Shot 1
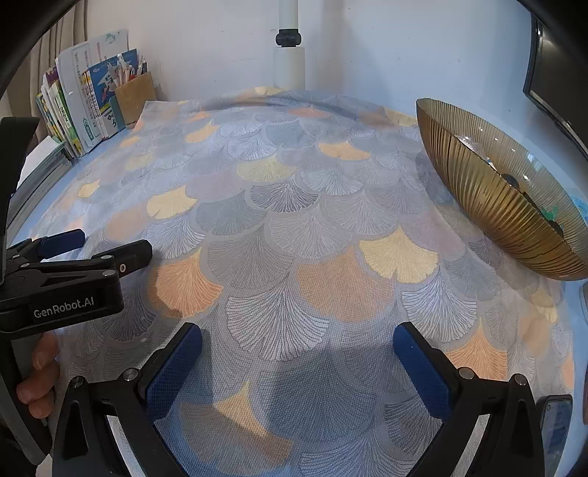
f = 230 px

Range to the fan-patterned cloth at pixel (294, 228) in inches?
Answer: 6.1 in
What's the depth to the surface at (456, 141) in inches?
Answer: 4.1 in
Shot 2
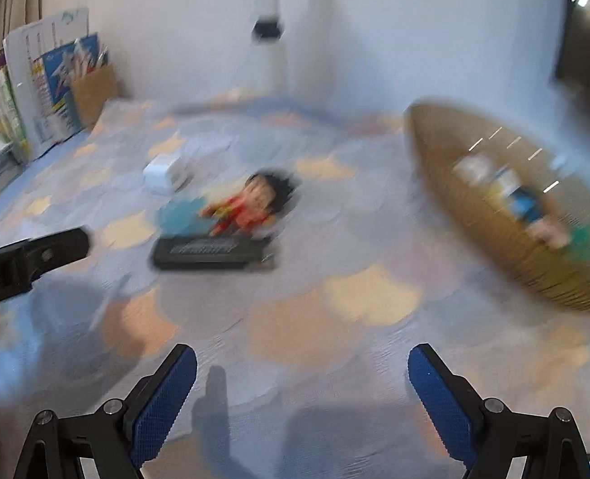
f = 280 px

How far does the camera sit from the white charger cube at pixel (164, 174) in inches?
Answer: 8.6 in
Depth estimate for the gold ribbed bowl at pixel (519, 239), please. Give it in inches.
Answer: 4.1 in
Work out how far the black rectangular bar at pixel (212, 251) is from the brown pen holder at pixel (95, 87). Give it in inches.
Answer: 19.1 in
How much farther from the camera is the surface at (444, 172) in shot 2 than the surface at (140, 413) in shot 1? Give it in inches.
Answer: 3.9 in
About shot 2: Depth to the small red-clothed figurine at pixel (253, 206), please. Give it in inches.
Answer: 7.5 in
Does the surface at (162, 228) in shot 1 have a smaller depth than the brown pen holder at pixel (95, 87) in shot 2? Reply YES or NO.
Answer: YES
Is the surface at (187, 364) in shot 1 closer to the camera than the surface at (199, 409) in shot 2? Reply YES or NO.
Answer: YES
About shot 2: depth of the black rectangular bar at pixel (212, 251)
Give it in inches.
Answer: 6.6 in
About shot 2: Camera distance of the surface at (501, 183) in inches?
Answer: 8.9 in
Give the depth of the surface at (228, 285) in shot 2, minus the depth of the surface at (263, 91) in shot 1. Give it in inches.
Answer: -3.8 in
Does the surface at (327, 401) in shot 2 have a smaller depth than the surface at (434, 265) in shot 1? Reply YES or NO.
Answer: YES
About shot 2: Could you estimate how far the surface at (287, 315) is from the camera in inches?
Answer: 5.8 in
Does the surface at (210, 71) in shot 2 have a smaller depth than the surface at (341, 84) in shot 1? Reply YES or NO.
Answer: NO
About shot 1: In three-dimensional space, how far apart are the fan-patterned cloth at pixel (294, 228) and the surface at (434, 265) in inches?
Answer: 4.0 in
